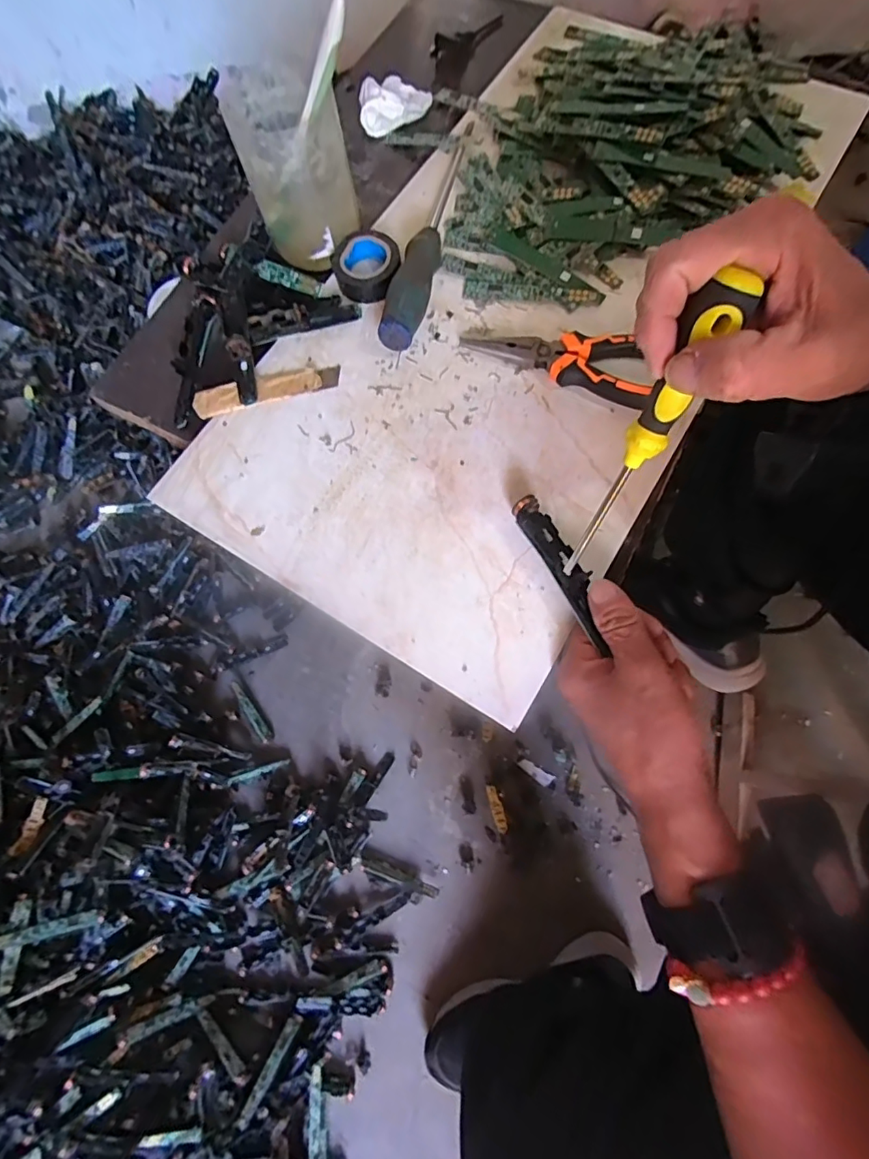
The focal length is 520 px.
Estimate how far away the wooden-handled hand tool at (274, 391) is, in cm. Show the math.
Edges: (193, 409), (339, 370)
Actual size parallel to the image plane ≈ 11.3 cm
Size in pixels = √((339 − 193)² + (409 − 370)²) = 151 px
Distance from the camera = focal length × actual size / size in pixels = 520 × 11.3 / 151 = 38.9 cm
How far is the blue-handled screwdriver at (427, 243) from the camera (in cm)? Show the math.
Edges: (458, 137), (392, 351)
Actual size parallel to the image plane ≈ 17.8 cm
Size in pixels = √((458 − 392)² + (351 − 137)²) = 224 px
Distance from the camera = focal length × actual size / size in pixels = 520 × 17.8 / 224 = 41.3 cm
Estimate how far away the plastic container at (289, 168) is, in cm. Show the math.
Edges: (249, 67), (326, 271)
Actual size parallel to the image plane ≈ 16.4 cm
Size in pixels = √((326 − 249)² + (271 − 67)²) = 218 px
Distance from the camera = focal length × actual size / size in pixels = 520 × 16.4 / 218 = 39.1 cm
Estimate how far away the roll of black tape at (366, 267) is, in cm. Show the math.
Edges: (368, 230), (368, 304)
Actual size parallel to the image plane ≈ 5.7 cm
Size in pixels = 304 − 230 = 74 px
Distance from the camera = focal length × actual size / size in pixels = 520 × 5.7 / 74 = 40.1 cm
